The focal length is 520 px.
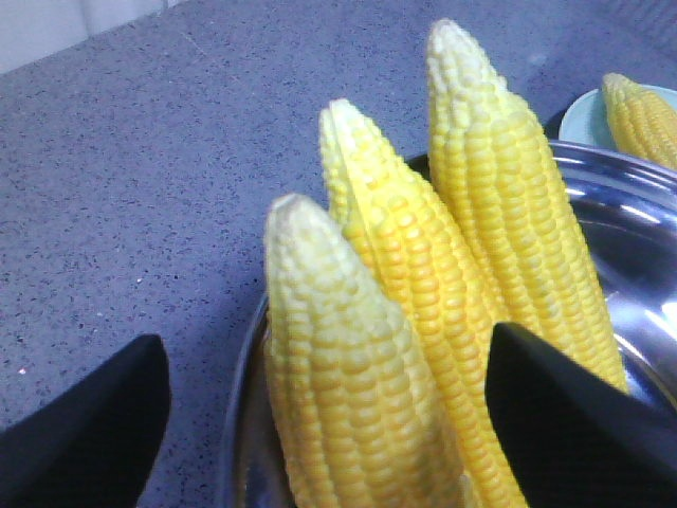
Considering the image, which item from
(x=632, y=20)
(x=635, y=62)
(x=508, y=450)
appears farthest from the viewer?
(x=632, y=20)

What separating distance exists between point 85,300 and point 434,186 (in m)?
0.212

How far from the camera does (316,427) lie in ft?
0.409

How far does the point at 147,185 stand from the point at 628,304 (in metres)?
0.283

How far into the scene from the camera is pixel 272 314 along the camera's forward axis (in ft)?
0.420

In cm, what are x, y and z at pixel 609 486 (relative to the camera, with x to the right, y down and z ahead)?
(4.1, 3.6, 7.5)

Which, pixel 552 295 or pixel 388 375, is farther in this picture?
pixel 552 295

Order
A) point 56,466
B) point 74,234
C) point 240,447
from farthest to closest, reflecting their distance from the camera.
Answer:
point 74,234, point 240,447, point 56,466

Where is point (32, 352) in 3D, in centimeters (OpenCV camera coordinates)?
(-15.0, 6.2, 27.6)

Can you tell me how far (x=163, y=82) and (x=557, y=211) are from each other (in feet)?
1.074

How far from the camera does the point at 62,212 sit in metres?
0.327

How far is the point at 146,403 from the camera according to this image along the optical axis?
0.350 feet

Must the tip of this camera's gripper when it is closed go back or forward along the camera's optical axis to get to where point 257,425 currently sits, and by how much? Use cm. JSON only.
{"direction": "forward", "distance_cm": 2.3}

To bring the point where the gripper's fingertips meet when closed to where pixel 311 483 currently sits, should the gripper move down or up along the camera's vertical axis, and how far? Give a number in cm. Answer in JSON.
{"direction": "down", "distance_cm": 3.1}

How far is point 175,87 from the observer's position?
0.408 m

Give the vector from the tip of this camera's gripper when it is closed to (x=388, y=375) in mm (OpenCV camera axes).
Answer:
(15, 4, 4)

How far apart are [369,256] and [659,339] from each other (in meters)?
0.162

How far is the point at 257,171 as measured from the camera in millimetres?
371

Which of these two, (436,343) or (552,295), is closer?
(436,343)

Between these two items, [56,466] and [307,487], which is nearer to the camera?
[56,466]

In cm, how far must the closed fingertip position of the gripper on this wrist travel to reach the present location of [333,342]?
0.5

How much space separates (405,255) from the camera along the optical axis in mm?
155

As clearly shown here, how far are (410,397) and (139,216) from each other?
25.1 centimetres

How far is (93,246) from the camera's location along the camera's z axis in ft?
1.039

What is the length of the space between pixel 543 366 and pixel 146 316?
243 mm

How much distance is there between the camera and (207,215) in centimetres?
34.0

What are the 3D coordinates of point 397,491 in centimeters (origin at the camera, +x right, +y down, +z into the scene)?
(1.8, 6.1, 12.6)
